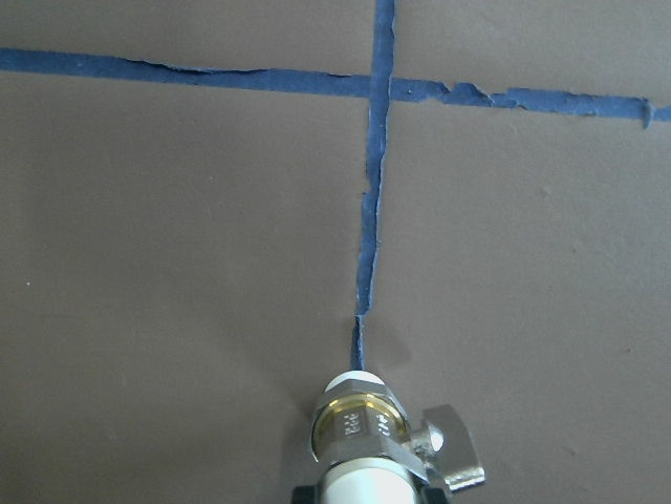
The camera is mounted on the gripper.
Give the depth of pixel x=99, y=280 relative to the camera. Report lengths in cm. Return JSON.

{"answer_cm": 22.6}

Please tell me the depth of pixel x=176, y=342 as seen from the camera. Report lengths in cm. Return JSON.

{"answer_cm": 22.9}

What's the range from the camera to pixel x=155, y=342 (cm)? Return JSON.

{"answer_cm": 22.9}

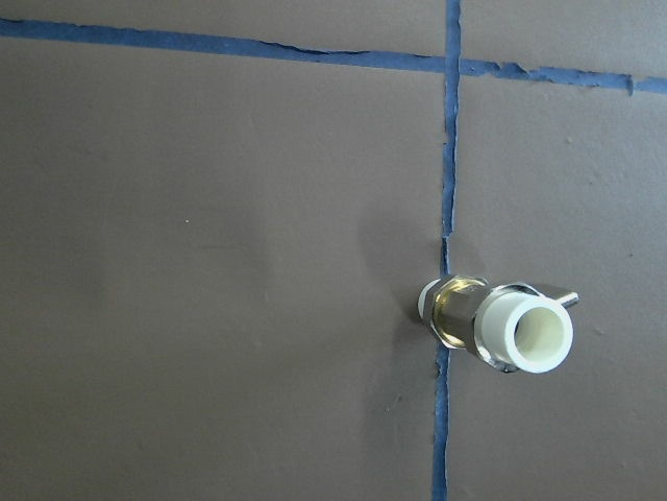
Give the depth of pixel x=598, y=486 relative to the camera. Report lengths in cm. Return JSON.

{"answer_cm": 32.3}

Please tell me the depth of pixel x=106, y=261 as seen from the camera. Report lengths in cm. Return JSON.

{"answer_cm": 26.8}

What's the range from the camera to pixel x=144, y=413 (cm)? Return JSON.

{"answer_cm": 27.3}

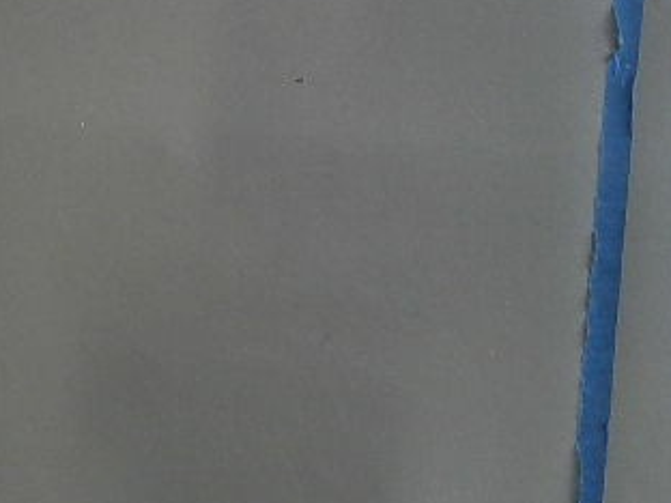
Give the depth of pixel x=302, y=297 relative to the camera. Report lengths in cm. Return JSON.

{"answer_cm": 35.0}

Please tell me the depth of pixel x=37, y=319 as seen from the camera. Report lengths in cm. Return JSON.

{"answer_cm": 36.0}

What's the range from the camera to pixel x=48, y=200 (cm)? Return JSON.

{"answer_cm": 35.9}

